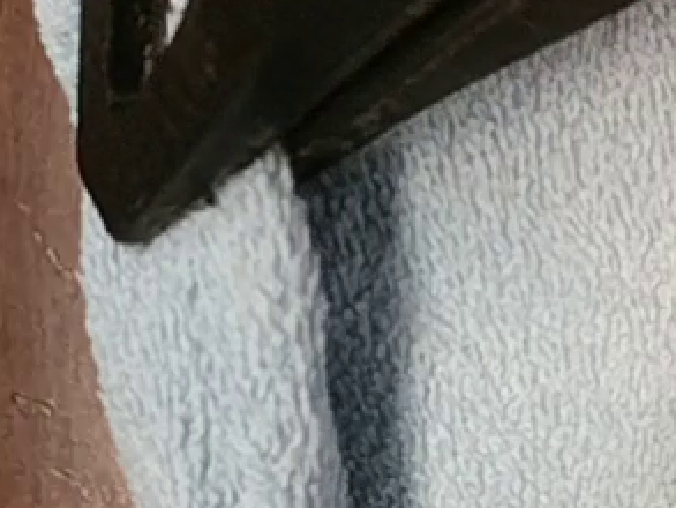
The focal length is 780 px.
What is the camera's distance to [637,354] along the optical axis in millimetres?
86

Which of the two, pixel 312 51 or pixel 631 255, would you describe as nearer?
pixel 312 51

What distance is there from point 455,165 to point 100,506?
0.229 ft

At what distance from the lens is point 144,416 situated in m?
0.08

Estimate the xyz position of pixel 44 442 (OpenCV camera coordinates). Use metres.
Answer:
(-0.043, 0.028, 0.109)

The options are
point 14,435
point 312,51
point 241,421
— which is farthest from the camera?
point 14,435

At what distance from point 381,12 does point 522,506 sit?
62mm

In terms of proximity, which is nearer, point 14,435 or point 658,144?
point 658,144

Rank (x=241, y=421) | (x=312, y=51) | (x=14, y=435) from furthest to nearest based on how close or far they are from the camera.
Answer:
(x=14, y=435) > (x=241, y=421) > (x=312, y=51)

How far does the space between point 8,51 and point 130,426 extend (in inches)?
2.49

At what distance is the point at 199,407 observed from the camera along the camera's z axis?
3.11 inches

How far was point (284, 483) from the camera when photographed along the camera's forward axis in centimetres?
7.8

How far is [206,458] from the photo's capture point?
7.8 centimetres

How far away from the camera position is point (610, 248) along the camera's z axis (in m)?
0.09

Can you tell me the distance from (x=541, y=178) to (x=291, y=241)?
30mm

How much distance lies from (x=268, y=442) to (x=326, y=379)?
1.4cm

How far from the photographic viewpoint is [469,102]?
0.09 metres

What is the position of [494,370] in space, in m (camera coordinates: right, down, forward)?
(0.018, 0.013, 0.089)

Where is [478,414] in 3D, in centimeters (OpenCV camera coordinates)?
(1.7, 1.8, 8.9)

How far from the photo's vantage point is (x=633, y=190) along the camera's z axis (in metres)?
0.09

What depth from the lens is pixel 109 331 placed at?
8.5 centimetres

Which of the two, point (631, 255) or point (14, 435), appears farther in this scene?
point (14, 435)

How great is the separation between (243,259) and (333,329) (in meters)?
0.02
